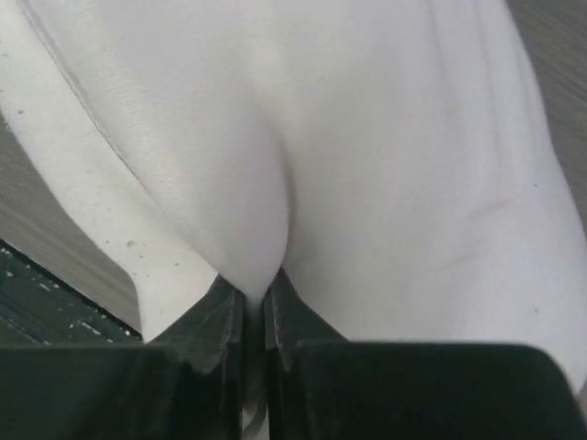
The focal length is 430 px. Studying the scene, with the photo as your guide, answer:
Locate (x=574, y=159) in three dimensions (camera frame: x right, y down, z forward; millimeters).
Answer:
(238, -51, 378)

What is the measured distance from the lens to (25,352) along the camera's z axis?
0.03 meters

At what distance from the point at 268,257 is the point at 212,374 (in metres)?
0.09

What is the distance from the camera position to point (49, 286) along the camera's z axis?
0.39m

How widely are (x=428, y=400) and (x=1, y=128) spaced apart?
1.482 ft

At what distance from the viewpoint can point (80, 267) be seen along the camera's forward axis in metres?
0.39

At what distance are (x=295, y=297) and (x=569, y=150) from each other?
0.36 meters

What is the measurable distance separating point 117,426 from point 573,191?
17.16 inches

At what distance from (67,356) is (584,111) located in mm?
441

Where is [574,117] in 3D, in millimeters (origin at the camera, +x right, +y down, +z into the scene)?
(235, -87, 374)

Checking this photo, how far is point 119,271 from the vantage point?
15.40 inches

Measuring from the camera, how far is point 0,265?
390 millimetres

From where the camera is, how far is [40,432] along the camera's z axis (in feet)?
0.10

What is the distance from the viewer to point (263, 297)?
0.11 metres

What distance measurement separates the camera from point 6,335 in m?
0.40

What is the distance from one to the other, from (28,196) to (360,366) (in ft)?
1.42

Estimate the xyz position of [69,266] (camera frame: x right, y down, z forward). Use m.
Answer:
(-0.213, 0.044, 0.391)

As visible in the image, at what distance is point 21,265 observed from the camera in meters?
0.39
